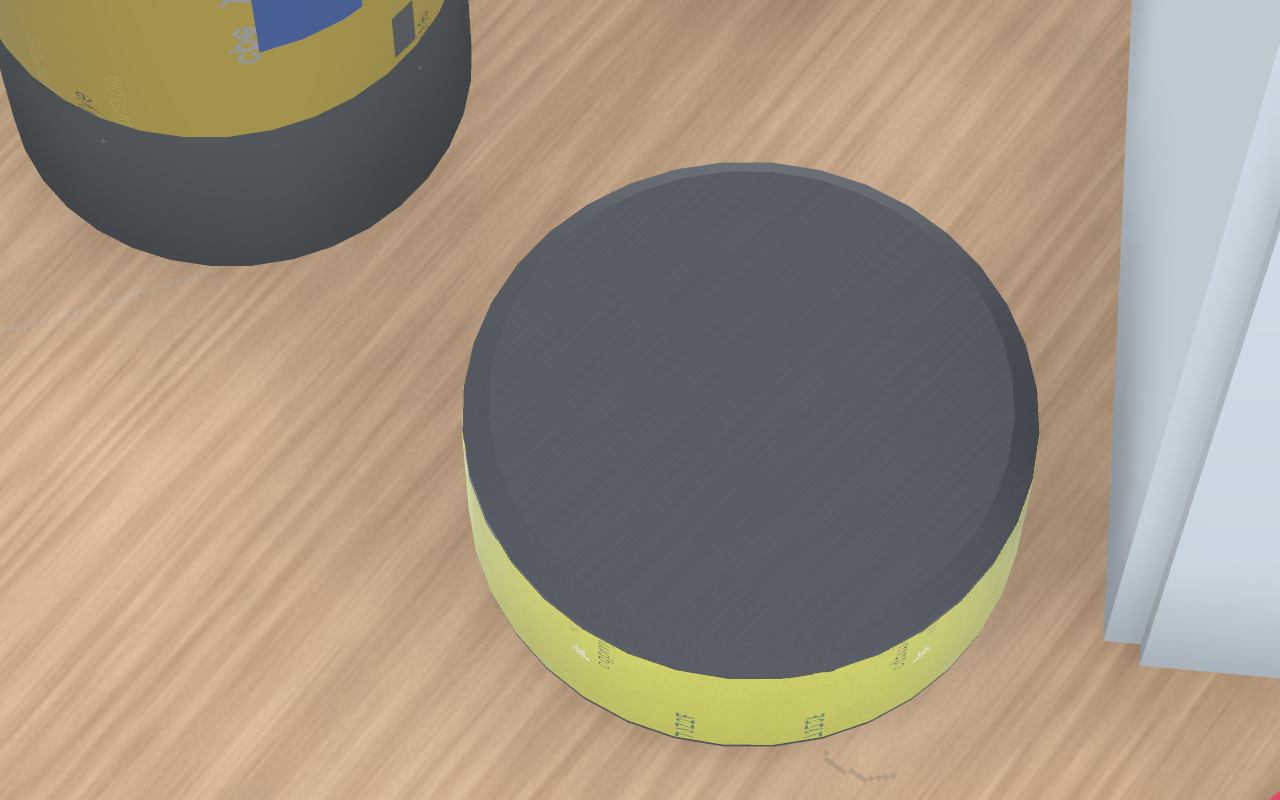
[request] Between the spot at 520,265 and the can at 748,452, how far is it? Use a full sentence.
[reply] The estimated distance from the spot at 520,265 to the can at 748,452 is 4.7 centimetres.
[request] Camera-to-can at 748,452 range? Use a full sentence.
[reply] The distance from the camera to the can at 748,452 is 53.4 centimetres.
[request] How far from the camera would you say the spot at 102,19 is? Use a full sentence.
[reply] The image puts the spot at 102,19 at a depth of 52.7 centimetres.
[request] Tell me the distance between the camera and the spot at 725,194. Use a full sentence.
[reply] The spot at 725,194 sits 55.4 centimetres from the camera.
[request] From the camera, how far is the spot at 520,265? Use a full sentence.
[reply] In camera coordinates, the spot at 520,265 has a depth of 55.2 centimetres.
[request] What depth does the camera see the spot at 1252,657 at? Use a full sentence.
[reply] The spot at 1252,657 appears at a camera distance of 55.0 centimetres.
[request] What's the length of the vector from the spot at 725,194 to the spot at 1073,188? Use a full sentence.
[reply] The distance of the spot at 725,194 from the spot at 1073,188 is about 7.1 centimetres.
